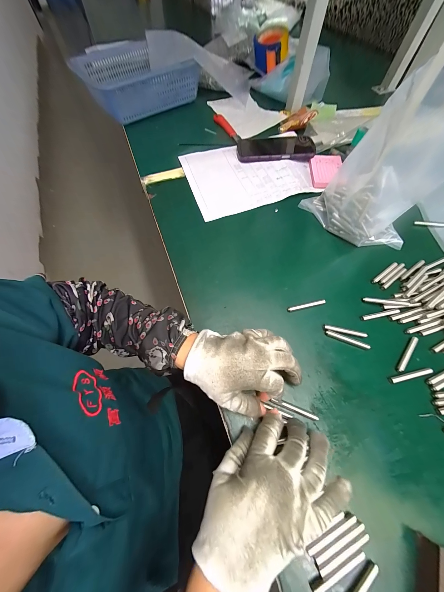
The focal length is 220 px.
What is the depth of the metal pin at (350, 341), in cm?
30.7
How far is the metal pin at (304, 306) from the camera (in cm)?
33.6
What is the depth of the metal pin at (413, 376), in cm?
28.8
